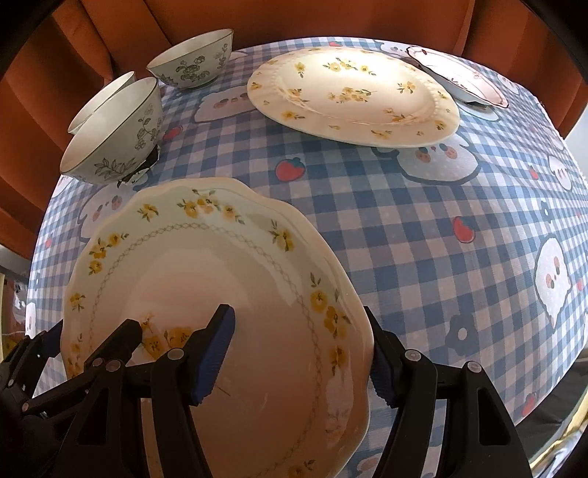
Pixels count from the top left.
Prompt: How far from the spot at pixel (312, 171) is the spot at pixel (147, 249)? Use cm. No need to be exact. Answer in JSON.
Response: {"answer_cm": 13}

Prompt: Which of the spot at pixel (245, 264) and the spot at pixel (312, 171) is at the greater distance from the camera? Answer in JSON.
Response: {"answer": "spot at pixel (312, 171)"}

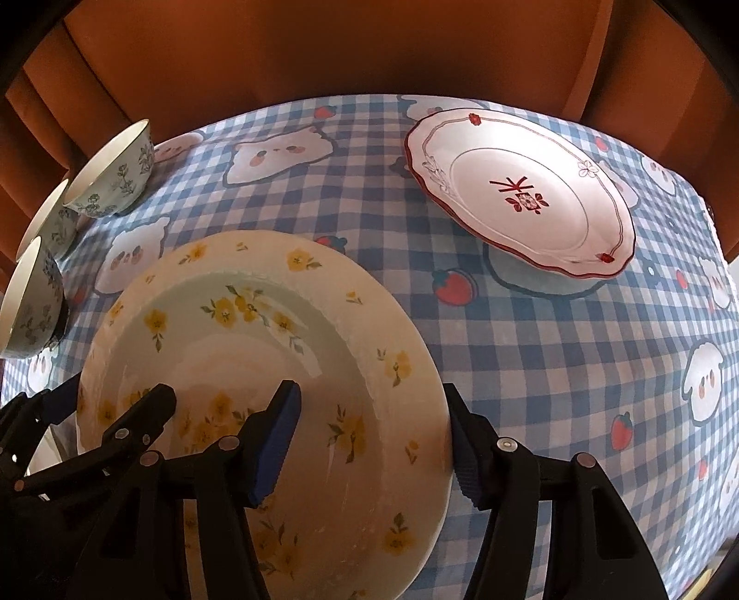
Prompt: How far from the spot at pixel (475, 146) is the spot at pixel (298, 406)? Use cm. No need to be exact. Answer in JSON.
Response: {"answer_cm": 22}

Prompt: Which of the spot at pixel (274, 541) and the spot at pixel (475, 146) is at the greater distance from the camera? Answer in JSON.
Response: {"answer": "spot at pixel (475, 146)"}

